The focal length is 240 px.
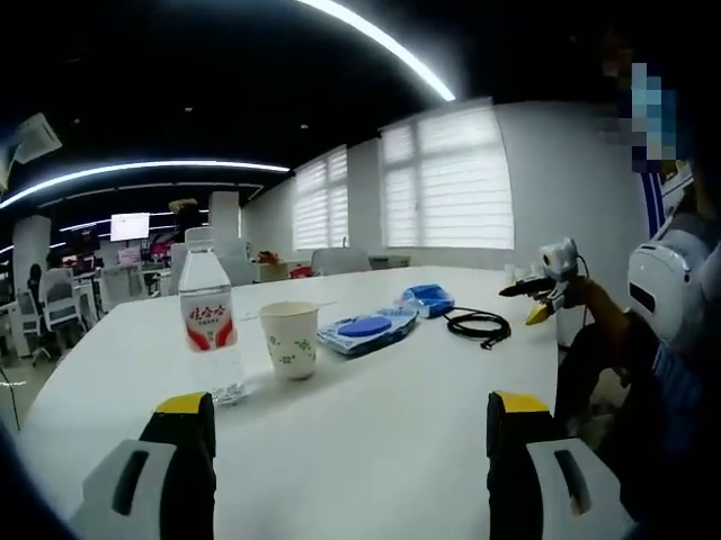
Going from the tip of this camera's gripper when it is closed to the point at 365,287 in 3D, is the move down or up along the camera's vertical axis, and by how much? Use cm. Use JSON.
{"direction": "up", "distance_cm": 4.5}

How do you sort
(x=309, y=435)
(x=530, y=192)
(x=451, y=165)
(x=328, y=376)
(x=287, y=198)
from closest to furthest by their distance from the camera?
(x=309, y=435) < (x=328, y=376) < (x=530, y=192) < (x=451, y=165) < (x=287, y=198)

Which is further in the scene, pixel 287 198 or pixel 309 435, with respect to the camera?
pixel 287 198

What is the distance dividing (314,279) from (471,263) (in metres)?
1.760

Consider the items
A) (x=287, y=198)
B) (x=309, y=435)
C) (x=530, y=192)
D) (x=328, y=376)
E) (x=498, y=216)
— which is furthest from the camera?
(x=287, y=198)

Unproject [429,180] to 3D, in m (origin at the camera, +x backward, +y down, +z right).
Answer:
(-2.453, -1.203, 0.815)

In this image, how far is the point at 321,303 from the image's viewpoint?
0.663 metres

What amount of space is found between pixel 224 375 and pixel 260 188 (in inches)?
241.74

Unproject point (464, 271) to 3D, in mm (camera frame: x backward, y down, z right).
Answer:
(-1444, -94, 690)

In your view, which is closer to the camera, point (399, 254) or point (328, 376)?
point (328, 376)

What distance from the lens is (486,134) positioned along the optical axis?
73.34 inches

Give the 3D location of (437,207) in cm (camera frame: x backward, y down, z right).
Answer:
(-244.8, -87.0, 87.9)

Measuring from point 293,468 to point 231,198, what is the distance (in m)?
6.159

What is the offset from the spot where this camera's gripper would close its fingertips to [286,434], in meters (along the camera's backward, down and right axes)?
(-0.040, 0.073, -0.057)

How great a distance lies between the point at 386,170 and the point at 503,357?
119.65 inches

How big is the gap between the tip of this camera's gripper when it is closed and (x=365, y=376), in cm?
15.4

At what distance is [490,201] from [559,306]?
2.122m

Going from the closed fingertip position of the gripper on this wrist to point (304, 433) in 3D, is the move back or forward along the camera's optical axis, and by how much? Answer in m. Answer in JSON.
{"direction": "forward", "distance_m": 0.044}

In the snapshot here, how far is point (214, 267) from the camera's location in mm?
188

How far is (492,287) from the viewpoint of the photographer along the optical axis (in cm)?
83.5

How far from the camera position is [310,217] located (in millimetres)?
4130

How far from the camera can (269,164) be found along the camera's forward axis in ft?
12.507

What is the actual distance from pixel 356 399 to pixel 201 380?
15.8 centimetres

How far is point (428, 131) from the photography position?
7.630 feet

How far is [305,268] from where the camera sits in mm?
3078

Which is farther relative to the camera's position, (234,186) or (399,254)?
(234,186)

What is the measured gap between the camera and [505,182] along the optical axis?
1861 mm
